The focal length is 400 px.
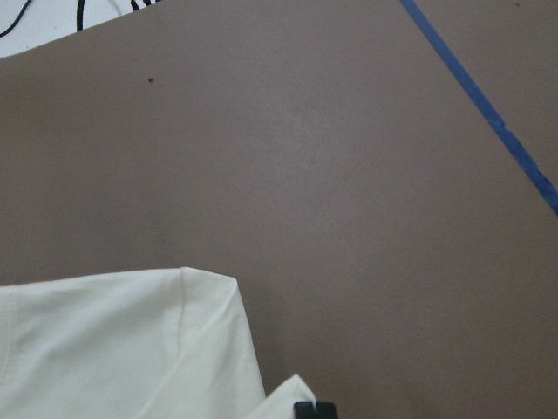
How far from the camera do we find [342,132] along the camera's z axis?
0.286 meters

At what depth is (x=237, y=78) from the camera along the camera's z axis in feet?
1.023

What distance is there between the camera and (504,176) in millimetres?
263

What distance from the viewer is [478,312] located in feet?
0.761

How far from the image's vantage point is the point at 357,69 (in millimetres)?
306

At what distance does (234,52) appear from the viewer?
12.69 inches

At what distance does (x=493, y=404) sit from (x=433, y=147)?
159 mm

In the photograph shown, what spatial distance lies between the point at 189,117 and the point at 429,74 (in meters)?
0.181

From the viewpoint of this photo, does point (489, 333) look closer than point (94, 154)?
Yes

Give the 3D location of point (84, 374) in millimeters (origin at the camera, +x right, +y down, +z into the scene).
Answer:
(-115, 97, 235)

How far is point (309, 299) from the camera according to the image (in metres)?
0.242

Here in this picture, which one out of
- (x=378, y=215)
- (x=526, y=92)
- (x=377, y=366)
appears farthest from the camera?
(x=526, y=92)

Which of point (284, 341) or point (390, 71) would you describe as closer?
point (284, 341)

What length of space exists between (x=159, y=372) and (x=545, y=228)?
9.73 inches

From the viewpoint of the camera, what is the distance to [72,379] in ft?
0.770

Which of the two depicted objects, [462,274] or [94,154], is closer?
[462,274]

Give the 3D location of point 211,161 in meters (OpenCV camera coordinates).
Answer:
(-0.049, -0.033, 0.285)

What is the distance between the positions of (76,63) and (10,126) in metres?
0.072

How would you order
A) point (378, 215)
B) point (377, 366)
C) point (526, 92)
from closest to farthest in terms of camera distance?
point (377, 366), point (378, 215), point (526, 92)

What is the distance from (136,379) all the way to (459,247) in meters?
0.207

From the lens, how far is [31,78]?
1.079 feet

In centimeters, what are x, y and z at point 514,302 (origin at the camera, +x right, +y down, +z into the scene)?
(13.5, 5.4, 23.2)
